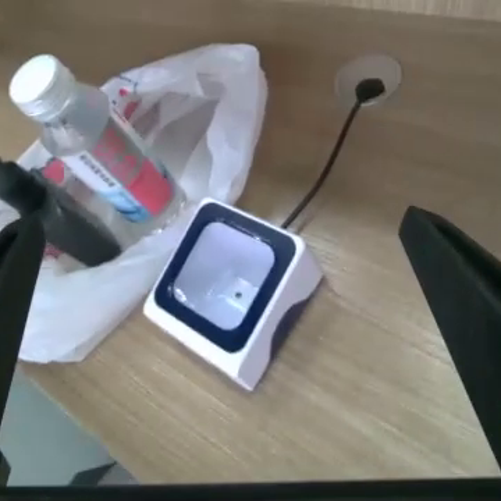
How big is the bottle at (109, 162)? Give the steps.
Real size ≈ 17.3 cm
Opposite edges: (27, 63), (162, 226)
Size in pixels = √((162 − 27)² + (226 − 63)²) = 212 px
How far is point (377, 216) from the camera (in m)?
0.359
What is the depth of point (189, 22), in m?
0.553
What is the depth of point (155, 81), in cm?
44.0
